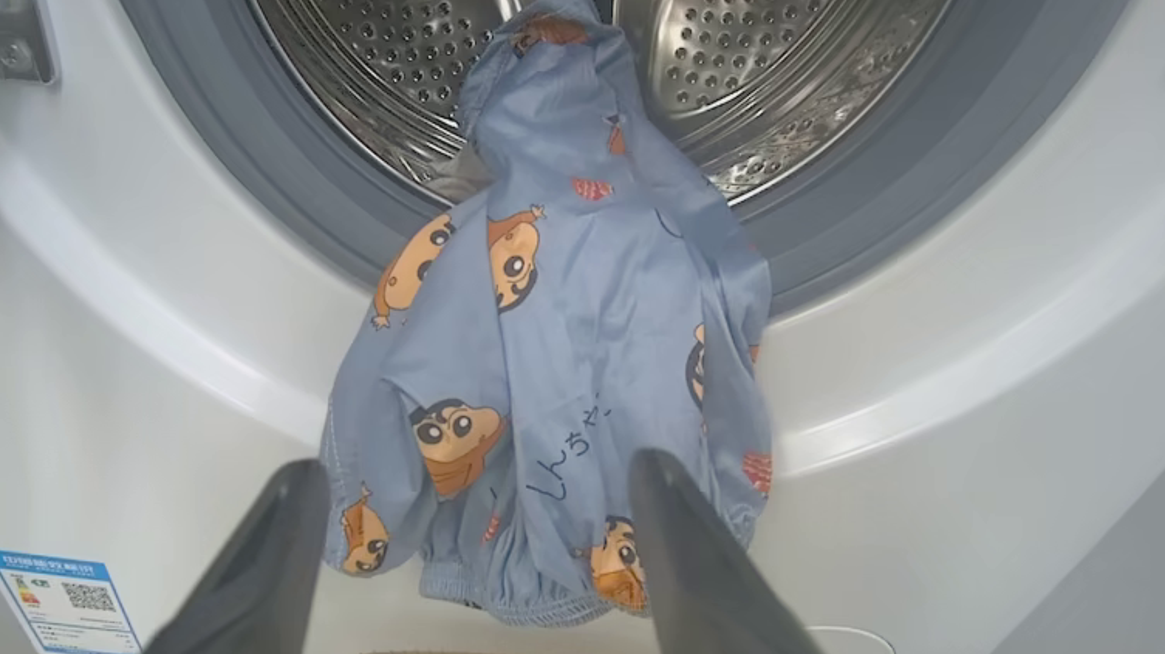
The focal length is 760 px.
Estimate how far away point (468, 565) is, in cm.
31.3
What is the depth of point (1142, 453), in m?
0.319
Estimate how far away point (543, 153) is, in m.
0.309
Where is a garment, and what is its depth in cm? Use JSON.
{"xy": [553, 350], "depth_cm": 26.9}
